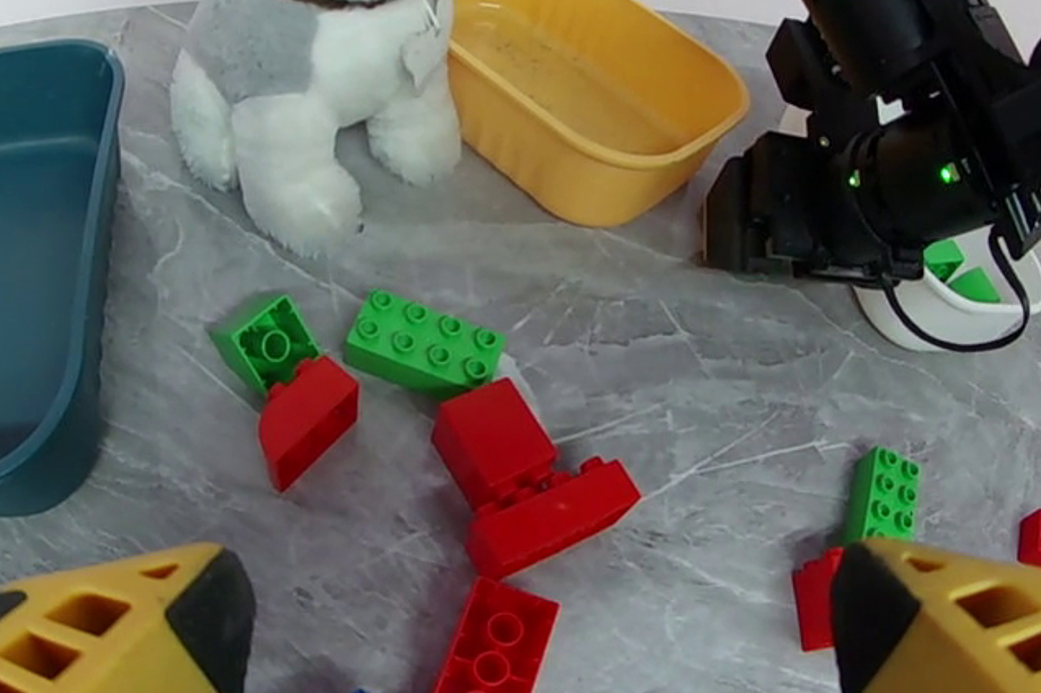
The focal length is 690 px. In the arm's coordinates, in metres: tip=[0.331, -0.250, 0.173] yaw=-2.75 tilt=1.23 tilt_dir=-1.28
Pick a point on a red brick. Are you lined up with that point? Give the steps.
Red brick: pixel (532, 485)
Going straight down, the gripper lands at: (426, 684)
Error right in the picture ≈ 0.033 m
Error up in the picture ≈ 0.079 m
Picture right, in the arm's axes = (cos(yaw), sin(yaw)) = (cos(-2.75), sin(-2.75)) = (-0.924, -0.382)
Picture up, in the arm's axes = (-sin(yaw), cos(yaw)) = (0.382, -0.924)
Move = error right × picture right + error up × picture up = 0.033 × (-0.924, -0.382) + 0.079 × (0.382, -0.924) = (0.000, -0.086) m
Goal = tip + move = (0.331, -0.250) + (0.000, -0.086) = (0.331, -0.336) m
Length of the move = √(0.000² + (-0.086)²) = 0.086 m
Lined up (within 0.02 m)? 0.086 ≥ 0.02, so no
